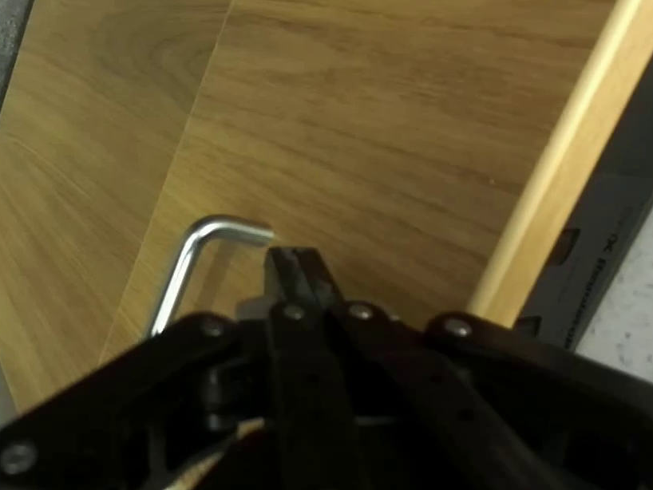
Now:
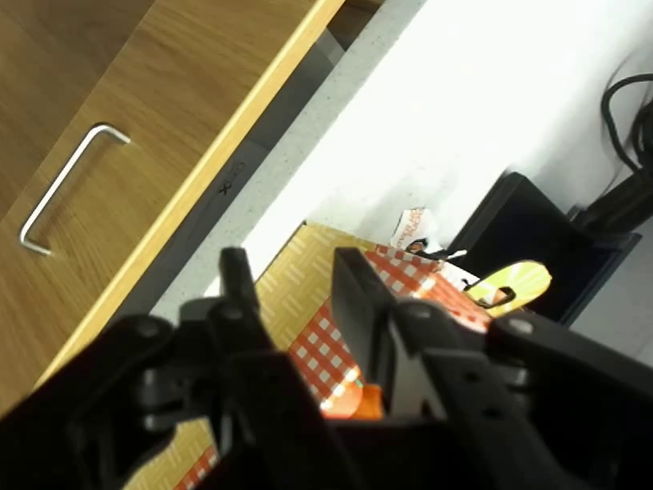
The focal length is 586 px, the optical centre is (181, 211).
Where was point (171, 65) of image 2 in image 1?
[320, 55]
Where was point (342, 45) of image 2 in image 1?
out of view
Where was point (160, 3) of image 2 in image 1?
out of view
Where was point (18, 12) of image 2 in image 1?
[73, 61]
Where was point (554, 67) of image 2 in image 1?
out of view
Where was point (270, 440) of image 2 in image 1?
on the gripper
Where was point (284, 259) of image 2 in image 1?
out of view
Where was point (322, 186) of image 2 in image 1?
out of view
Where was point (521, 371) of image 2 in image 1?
on the gripper
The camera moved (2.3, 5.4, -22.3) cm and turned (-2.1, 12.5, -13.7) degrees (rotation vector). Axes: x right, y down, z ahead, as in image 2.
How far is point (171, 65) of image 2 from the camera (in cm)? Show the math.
In image 1: (320, 55)
Lens distortion: small
Corrected for the turn = (320, 55) rotated by (2.1, -12.5, 13.7) degrees = (226, 59)
Shift in x = 226 - 171 = 55 px
Pixels from centre = 226 - 181 = 45 px
Depth = (focal length * move right - pixels from centre * move ahead) / shift = (586 * 2.3 - 45 * (-22.3)) / 55 = (1347.8 - (-1003.5)) / 55 = 2351.3 / 55 = 42.8 cm
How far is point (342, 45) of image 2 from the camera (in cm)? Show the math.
In image 1: out of view, so can't triangulate
Depth: about 40.6 cm
